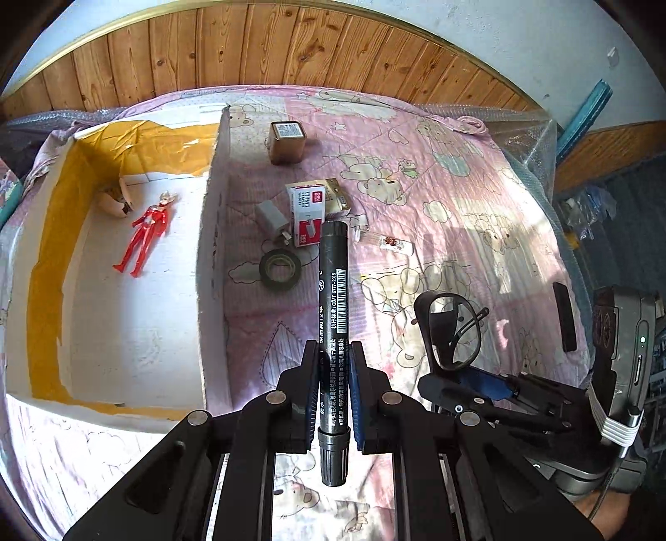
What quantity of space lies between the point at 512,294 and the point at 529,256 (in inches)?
6.05

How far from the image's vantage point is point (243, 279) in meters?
0.275

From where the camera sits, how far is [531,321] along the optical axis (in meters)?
0.383

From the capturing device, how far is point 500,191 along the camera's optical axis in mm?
513

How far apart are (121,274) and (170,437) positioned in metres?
0.276

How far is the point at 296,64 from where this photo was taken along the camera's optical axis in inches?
14.81

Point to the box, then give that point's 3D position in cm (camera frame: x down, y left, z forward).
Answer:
(124, 291), at (1.1, 24.3, 22.6)

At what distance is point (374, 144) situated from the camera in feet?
1.410

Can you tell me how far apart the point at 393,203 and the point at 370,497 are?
16.15 inches

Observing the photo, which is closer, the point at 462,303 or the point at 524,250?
the point at 462,303

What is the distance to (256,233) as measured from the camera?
0.300m

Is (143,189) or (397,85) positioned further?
(397,85)

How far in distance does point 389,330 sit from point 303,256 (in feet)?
0.448

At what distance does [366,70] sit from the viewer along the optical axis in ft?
1.361

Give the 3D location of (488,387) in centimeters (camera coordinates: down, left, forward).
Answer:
(8.1, -12.1, 15.9)

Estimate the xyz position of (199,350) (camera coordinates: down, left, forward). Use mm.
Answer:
(38, 75, 126)

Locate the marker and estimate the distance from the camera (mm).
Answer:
[333,333], 112 mm

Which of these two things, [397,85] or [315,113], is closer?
[315,113]

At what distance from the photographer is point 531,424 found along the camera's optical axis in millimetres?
85
